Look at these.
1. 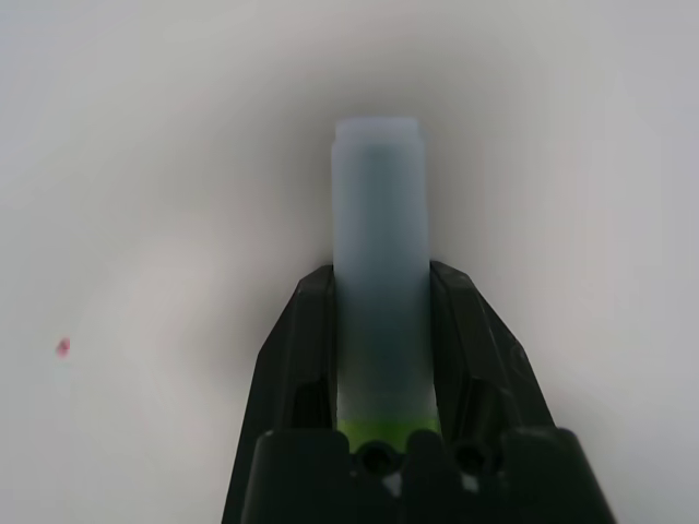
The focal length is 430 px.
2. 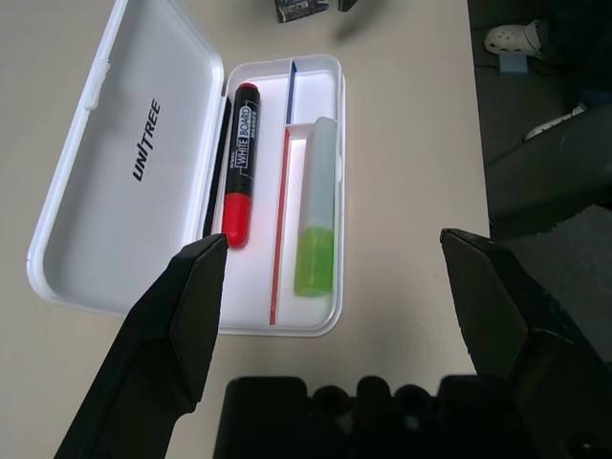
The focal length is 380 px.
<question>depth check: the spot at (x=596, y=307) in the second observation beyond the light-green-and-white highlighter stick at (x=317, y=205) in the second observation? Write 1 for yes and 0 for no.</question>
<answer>1</answer>
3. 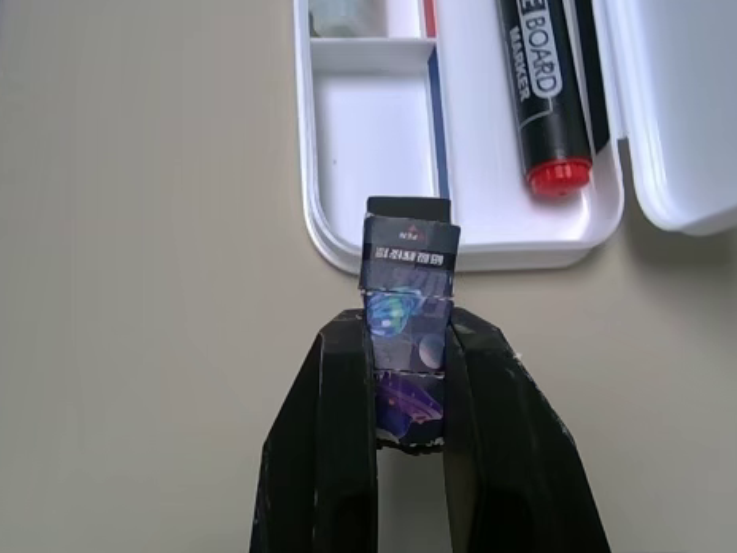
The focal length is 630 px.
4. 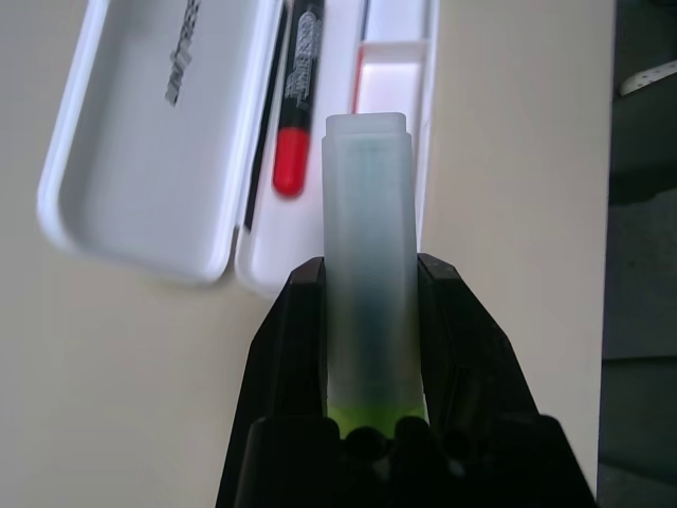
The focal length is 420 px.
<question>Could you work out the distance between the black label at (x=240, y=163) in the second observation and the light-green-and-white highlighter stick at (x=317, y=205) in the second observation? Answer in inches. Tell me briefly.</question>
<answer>Just about 2.5 in.</answer>
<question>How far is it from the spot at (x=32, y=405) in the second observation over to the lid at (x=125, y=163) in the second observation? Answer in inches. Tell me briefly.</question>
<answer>Around 5.9 in.</answer>
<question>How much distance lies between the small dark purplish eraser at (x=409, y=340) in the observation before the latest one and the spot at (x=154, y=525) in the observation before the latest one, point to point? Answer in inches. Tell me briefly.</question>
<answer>My estimate is 3.6 in.</answer>
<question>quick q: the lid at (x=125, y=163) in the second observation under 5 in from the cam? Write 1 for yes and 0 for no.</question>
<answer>0</answer>
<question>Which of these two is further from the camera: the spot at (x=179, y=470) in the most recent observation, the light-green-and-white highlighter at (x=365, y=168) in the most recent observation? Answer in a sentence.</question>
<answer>The spot at (x=179, y=470) in the most recent observation is the more distant one.</answer>
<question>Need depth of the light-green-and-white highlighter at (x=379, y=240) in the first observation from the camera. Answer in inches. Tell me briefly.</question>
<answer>Around 4.2 in.</answer>
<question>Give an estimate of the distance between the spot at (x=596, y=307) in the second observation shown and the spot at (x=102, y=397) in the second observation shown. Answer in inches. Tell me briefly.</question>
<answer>That's roughly 40.1 in.</answer>
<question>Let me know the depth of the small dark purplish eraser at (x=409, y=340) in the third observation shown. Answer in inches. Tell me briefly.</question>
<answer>I'd say 4.2 in.</answer>
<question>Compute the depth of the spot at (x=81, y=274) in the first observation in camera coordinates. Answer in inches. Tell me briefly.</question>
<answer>Estimated at 5.1 in.</answer>
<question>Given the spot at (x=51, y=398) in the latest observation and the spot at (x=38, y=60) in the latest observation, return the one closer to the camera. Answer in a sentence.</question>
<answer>It looks like the spot at (x=51, y=398) in the latest observation is nearer.</answer>
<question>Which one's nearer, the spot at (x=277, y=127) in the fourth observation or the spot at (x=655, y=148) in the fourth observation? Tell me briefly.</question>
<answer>The spot at (x=277, y=127) in the fourth observation.</answer>
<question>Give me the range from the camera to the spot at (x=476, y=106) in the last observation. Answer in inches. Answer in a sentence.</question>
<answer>The camera is 8.3 in from the spot at (x=476, y=106) in the last observation.</answer>
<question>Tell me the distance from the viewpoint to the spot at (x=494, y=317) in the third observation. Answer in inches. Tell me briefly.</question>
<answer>I'd say 6.9 in.</answer>
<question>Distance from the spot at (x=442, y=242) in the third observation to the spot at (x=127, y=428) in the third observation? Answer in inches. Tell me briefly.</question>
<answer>Roughly 3.9 in.</answer>
